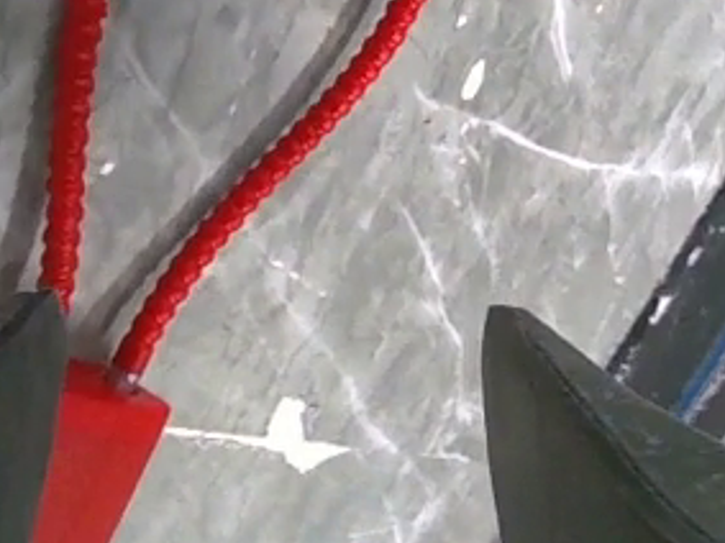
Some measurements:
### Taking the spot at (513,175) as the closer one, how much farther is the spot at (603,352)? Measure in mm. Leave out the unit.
84

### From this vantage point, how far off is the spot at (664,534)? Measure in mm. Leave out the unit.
77

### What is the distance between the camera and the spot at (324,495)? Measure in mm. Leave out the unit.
258

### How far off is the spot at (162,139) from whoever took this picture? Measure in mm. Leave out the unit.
169

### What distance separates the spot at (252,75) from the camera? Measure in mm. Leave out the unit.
175

